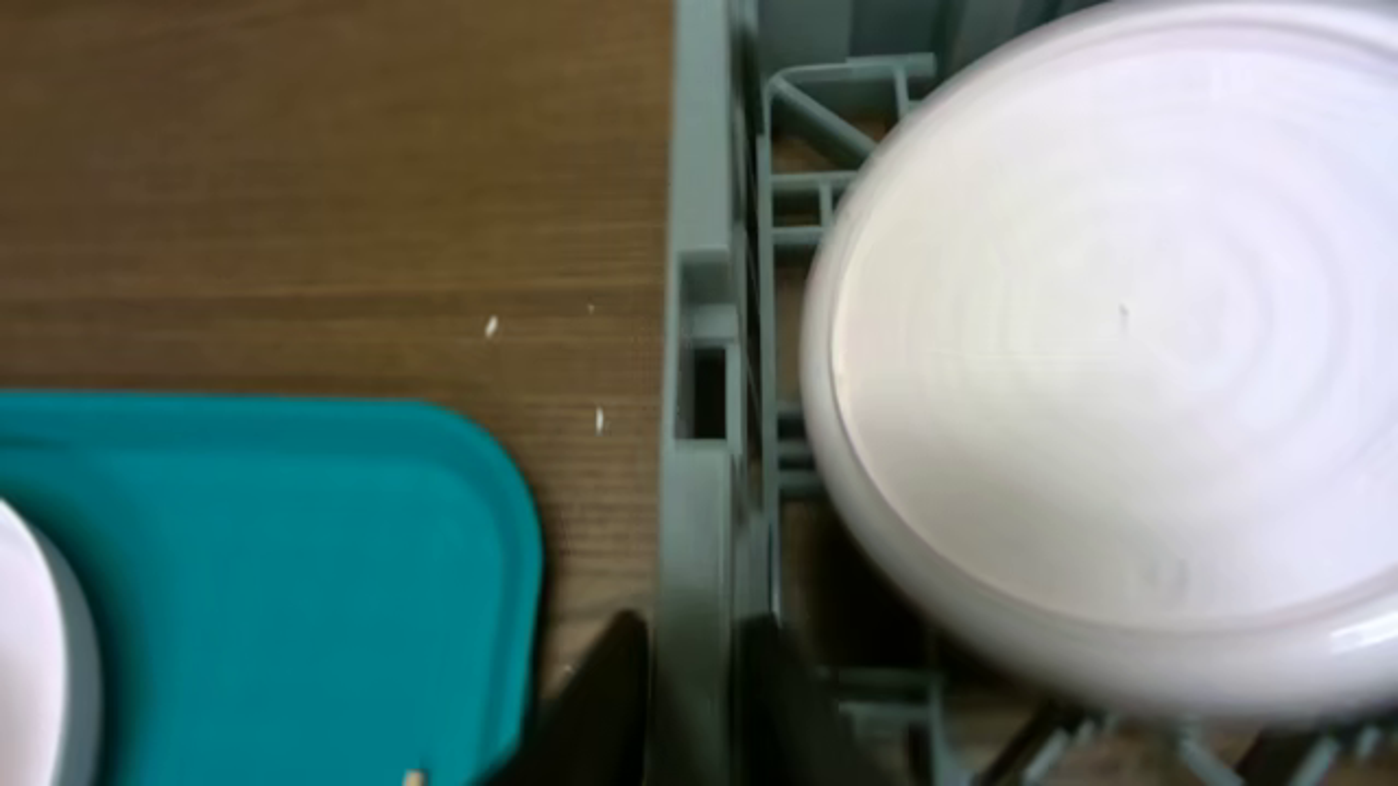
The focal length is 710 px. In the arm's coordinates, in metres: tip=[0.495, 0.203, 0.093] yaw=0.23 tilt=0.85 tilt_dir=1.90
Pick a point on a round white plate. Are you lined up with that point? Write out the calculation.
Round white plate: at (51, 680)
Spot straight below the gripper: (732, 673)
Gap right in the image ≈ -0.176 m
Gap up in the image ≈ -0.003 m
Image right, in the arm's axes = (cos(yaw), sin(yaw)) = (cos(0.23), sin(0.23)) = (0.974, 0.228)
Image up, in the arm's axes = (-sin(yaw), cos(yaw)) = (-0.228, 0.974)
Move = gap right × image right + gap up × image up = -0.176 × (0.974, 0.228) + (-0.003) × (-0.228, 0.974) = (-0.171, -0.043) m
Goal = tip + move = (0.495, 0.203) + (-0.171, -0.043) = (0.324, 0.160) m
Distance to move = √((-0.171)² + (-0.043)²) = 0.176 m
Lined up (within 0.02 m)? 0.176 ≥ 0.02, so no
